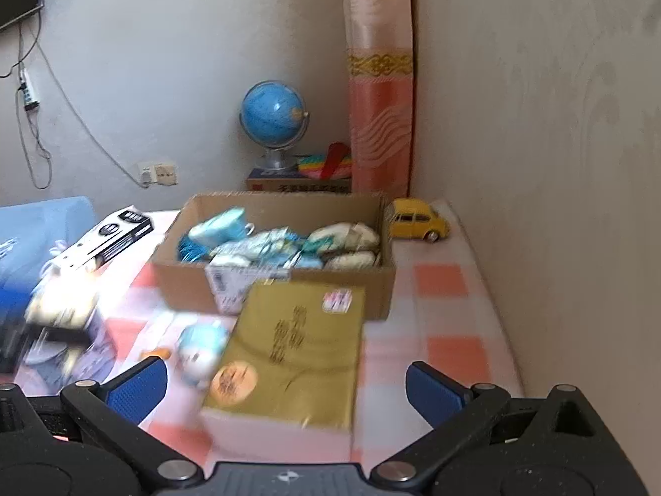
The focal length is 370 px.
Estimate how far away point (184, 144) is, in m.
1.312
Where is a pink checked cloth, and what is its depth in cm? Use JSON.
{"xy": [445, 283], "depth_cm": 38.0}
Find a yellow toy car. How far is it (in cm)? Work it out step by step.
Pixel: (418, 226)
Edges: (416, 240), (419, 200)
Span in pixels = √((419 - 416)² + (240 - 200)²) = 40 px
True span ≈ 5.1 cm
Depth = focal length × true span / span in pixels = 370 × 5.1 / 40 = 47.2 cm
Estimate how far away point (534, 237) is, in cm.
26.9
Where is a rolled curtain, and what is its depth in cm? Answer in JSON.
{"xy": [380, 83], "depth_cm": 73.4}
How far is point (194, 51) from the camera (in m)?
1.091
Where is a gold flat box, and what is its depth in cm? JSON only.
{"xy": [295, 348], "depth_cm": 24.9}
